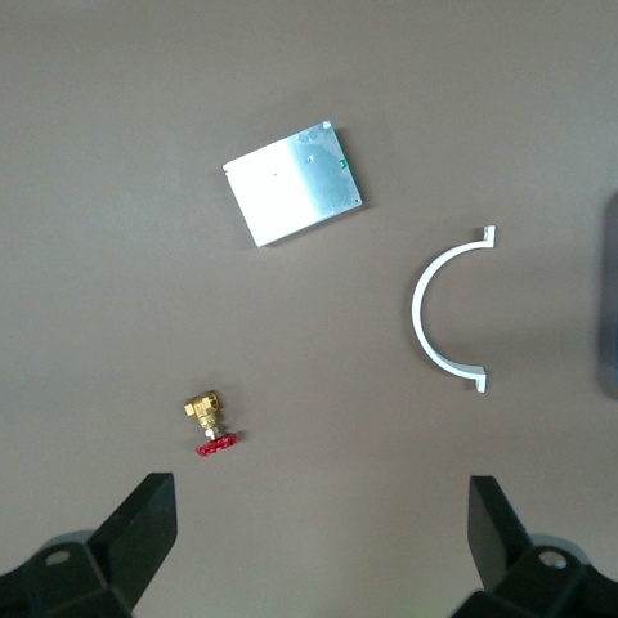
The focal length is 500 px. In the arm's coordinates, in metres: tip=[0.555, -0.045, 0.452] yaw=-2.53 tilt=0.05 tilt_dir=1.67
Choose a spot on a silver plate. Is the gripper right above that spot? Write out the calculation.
Silver plate: at (292, 183)
Where the gripper would land: (353, 316)
Error right in the image ≈ -0.064 m
Error up in the image ≈ 0.157 m
Image right, in the arm's axes = (cos(yaw), sin(yaw)) = (cos(-2.53), sin(-2.53)) = (-0.819, -0.574)
Image up, in the arm's axes = (-sin(yaw), cos(yaw)) = (0.574, -0.819)
Move = error right × image right + error up × image up = -0.064 × (-0.819, -0.574) + 0.157 × (0.574, -0.819) = (0.143, -0.092) m
New position = tip + move = (0.555, -0.045) + (0.143, -0.092) = (0.698, -0.137) m
Length of the move = √(0.143² + (-0.092)²) = 0.170 m
Lined up (within 0.02 m)? 0.170 ≥ 0.02, so no
